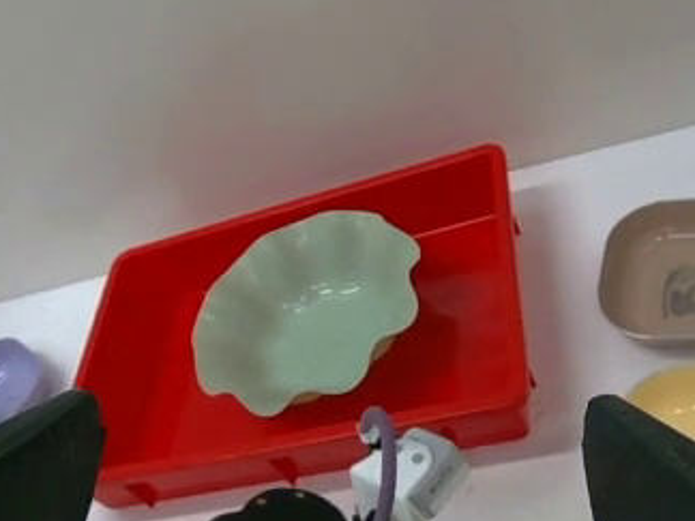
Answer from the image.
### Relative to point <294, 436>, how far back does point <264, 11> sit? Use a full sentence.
Relative to the camera, point <264, 11> is deeper than point <294, 436> by 10.3 centimetres.

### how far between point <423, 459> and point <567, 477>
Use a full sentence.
A straight line from point <423, 459> to point <567, 477> would be 19.9 centimetres long.

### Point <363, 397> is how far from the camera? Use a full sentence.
Measured from the camera, point <363, 397> is 74.4 centimetres away.

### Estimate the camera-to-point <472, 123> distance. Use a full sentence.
In camera coordinates, point <472, 123> has a depth of 82.4 centimetres.

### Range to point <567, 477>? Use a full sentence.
Along the camera's viewing axis, point <567, 477> is 61.7 centimetres out.

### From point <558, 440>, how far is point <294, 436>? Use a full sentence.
The Euclidean distance from point <558, 440> to point <294, 436> measures 20.4 centimetres.

